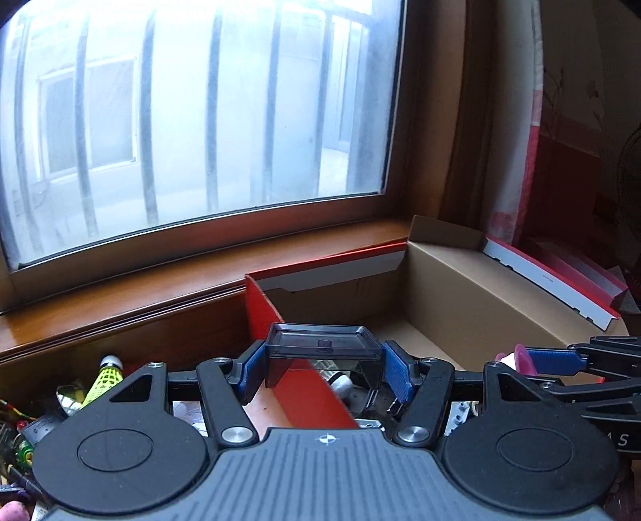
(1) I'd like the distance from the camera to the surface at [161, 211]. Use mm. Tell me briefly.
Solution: 460 millimeters, roughly.
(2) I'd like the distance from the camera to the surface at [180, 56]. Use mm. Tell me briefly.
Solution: 348 millimeters, roughly.
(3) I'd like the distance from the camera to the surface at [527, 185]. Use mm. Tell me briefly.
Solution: 447 millimeters, roughly.
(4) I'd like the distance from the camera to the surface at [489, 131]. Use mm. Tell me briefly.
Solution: 491 millimeters, roughly.
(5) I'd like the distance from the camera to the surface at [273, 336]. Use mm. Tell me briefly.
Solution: 139 millimeters, roughly.
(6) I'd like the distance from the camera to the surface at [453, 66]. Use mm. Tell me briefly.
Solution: 405 millimeters, roughly.
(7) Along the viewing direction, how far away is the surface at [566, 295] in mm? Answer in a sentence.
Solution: It's 399 millimeters away.
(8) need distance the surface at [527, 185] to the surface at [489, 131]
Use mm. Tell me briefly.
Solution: About 139 millimeters, straight-line.
